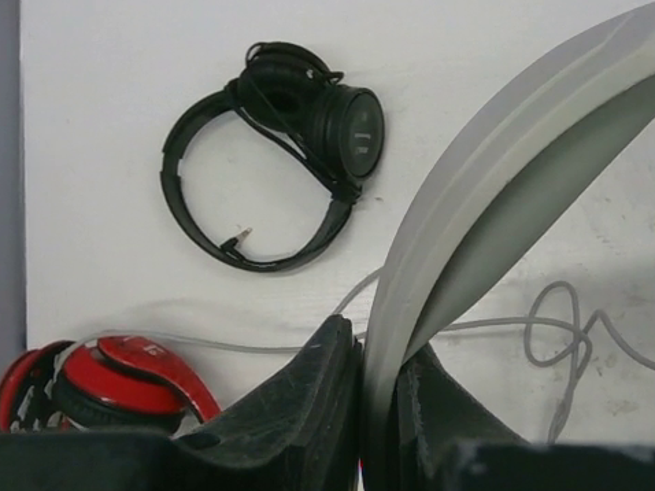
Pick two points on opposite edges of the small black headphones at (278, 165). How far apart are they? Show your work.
True size ≈ 15.2 cm
Opposite edges: (191, 107), (350, 212)
Size in the image = √((350 − 191)² + (212 − 107)²) = 191 px
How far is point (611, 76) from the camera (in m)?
0.10
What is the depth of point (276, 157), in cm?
47.8
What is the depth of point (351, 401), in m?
0.10
